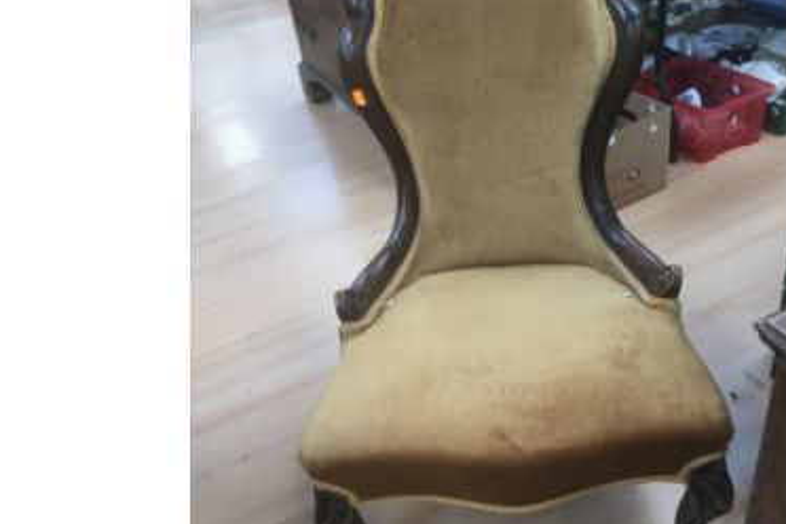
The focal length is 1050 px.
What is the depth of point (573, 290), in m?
1.55
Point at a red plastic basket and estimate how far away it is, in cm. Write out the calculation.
Location: (717, 104)
Edge pixels: (645, 72), (759, 132)
Size in the image = √((759 - 645)² + (132 - 72)²) = 129 px
True size ≈ 30.7 cm
Depth = focal length · true size / size in the image = 1050 · 30.7 / 129 = 249.9 cm
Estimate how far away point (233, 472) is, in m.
1.82
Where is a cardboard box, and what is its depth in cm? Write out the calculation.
Location: (639, 151)
Edge pixels: (624, 206), (651, 98)
Size in the image = √((651 - 624)² + (206 - 98)²) = 111 px
True size ≈ 24.7 cm
Depth = focal length · true size / size in the image = 1050 · 24.7 / 111 = 233.6 cm
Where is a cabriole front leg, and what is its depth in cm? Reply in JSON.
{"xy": [700, 514], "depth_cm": 150.5}
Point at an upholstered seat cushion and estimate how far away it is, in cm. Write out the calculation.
Location: (512, 391)
Edge pixels: (317, 408), (710, 379)
Size in the image = √((710 - 317)² + (408 - 379)²) = 394 px
True size ≈ 53.4 cm
Depth = focal length · true size / size in the image = 1050 · 53.4 / 394 = 142.3 cm
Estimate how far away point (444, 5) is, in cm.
146.0
